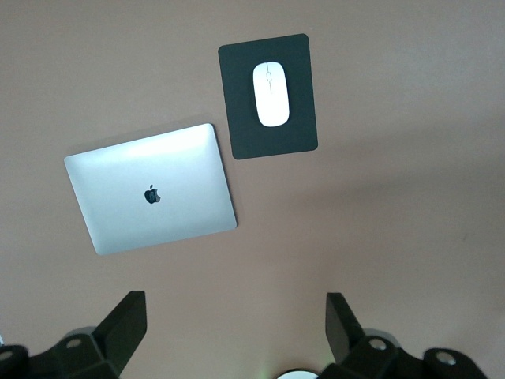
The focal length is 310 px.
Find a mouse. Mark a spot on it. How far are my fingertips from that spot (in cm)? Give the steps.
Where the fingertips would meet: at (235, 308), depth ~ 16.4 cm
Mouse: at (269, 76), depth ~ 54.1 cm
Forward = object depth - fingertip depth = 54.1 - 16.4 = 37.7 cm
Right of the fingertips ~ 3.6 cm
Down from the fingertips ~ -26.8 cm
Straight-line distance = sqrt(forward**2 + right**2 + down**2) = sqrt(37.7**2 + 3.6**2 + (-26.8)**2) = 46.4 cm
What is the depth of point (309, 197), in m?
0.606
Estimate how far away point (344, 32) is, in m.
0.542
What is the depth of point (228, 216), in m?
0.613
